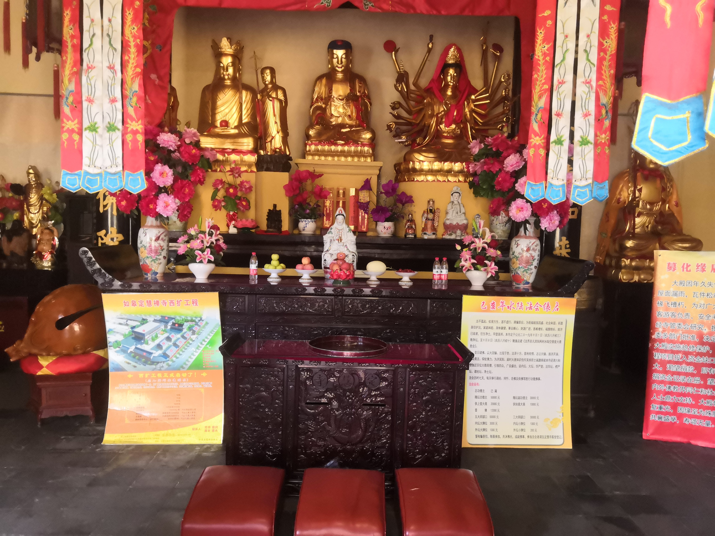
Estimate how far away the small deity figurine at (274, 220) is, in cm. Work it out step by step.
Opposite edges: (274, 203), (274, 233)
Real size ≈ 28.1 cm
Size in the image = 233 − 203 = 30 px
Focal length ≈ 560 px
Depth = focal length × real size ÷ size in the image = 560 × 28.1 ÷ 30 = 524.5 cm
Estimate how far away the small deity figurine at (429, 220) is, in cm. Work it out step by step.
Opposite edges: (432, 199), (427, 238)
Real size ≈ 38.2 cm
Size in the image = √((432 − 427)² + (238 − 199)²) = 39 px
Depth = focal length × real size ÷ size in the image = 560 × 38.2 ÷ 39 = 548.5 cm
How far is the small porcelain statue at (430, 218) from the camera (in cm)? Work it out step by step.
Opposite edges: (433, 199), (427, 238)
Real size ≈ 37.9 cm
Size in the image = √((433 − 427)² + (238 − 199)²) = 39 px
Depth = focal length × real size ÷ size in the image = 560 × 37.9 ÷ 39 = 544.2 cm
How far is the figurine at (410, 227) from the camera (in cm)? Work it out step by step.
Opposite edges: (410, 213), (410, 238)
Real size ≈ 23.9 cm
Size in the image = 238 − 213 = 25 px
Depth = focal length × real size ÷ size in the image = 560 × 23.9 ÷ 25 = 535.4 cm
